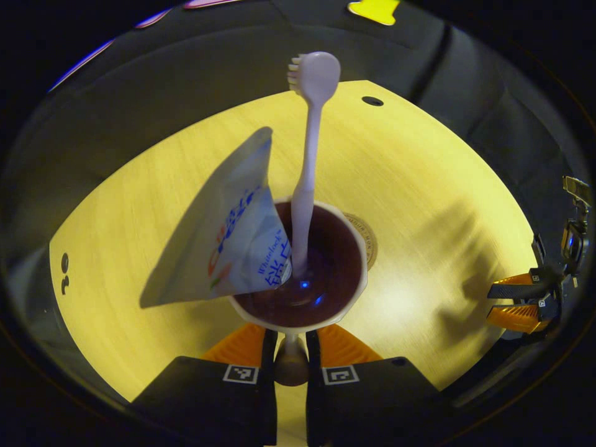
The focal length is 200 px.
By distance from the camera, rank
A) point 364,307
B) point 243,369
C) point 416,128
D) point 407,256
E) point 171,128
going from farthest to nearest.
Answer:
1. point 416,128
2. point 171,128
3. point 407,256
4. point 364,307
5. point 243,369

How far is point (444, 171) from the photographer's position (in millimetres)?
286

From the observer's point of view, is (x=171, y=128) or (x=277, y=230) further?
(x=171, y=128)

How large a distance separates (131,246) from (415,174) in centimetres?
47.2

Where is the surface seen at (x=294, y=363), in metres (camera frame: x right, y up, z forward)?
(-0.001, -0.081, 0.078)

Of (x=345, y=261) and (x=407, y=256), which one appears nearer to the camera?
(x=345, y=261)

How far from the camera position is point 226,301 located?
8.08 inches

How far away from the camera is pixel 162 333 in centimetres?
17.7

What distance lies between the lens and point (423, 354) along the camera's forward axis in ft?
0.547

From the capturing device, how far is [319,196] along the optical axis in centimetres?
25.8

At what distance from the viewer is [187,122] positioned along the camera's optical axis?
0.306m

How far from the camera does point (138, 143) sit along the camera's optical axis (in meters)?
0.268

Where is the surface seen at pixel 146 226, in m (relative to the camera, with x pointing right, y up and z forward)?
(-0.228, -0.004, 0.238)

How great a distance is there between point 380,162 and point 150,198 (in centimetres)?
37.8

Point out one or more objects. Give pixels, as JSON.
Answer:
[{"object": "toothbrush", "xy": [307, 167]}, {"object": "toothpaste", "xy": [235, 242]}, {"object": "cup", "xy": [303, 323]}]

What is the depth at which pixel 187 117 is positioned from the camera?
0.291 m

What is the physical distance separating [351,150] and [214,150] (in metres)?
0.227

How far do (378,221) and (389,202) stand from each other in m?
0.041
